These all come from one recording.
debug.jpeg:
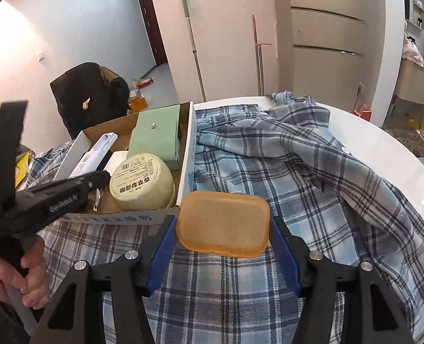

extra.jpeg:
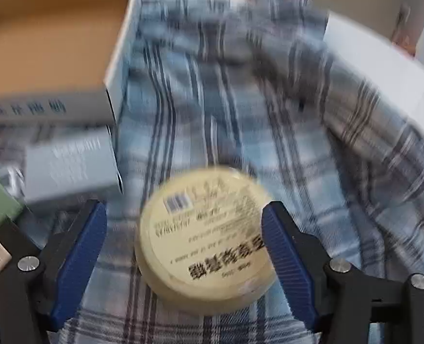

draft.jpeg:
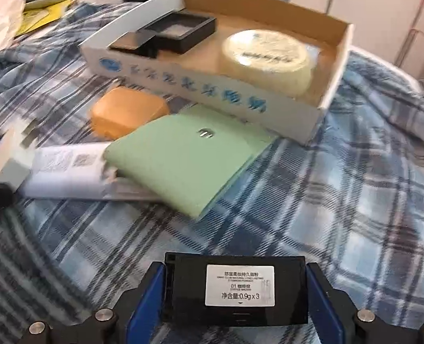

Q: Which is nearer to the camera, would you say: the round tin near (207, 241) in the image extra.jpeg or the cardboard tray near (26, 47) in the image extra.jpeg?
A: Of the two, the round tin near (207, 241) in the image extra.jpeg and the cardboard tray near (26, 47) in the image extra.jpeg, the one nearest the camera is the round tin.
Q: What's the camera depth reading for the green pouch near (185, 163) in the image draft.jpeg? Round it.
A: Looking through the camera, the green pouch near (185, 163) in the image draft.jpeg is about 13 cm away.
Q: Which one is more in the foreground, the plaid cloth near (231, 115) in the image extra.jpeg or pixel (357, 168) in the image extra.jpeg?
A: Comparing the plaid cloth near (231, 115) in the image extra.jpeg and pixel (357, 168) in the image extra.jpeg, the smaller distance from the camera belongs to pixel (357, 168) in the image extra.jpeg.
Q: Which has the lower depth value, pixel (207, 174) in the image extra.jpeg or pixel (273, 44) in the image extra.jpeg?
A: Weighing pixel (207, 174) in the image extra.jpeg against pixel (273, 44) in the image extra.jpeg for camera distance, the nearer is pixel (207, 174) in the image extra.jpeg.
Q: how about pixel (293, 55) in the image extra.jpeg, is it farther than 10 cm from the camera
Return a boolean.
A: True
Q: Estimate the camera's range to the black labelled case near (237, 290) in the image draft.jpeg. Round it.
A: The depth of the black labelled case near (237, 290) in the image draft.jpeg is 10 cm.
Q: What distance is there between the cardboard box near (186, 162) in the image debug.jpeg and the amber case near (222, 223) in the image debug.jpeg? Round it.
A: The 3D distance between the cardboard box near (186, 162) in the image debug.jpeg and the amber case near (222, 223) in the image debug.jpeg comes to 9 cm.
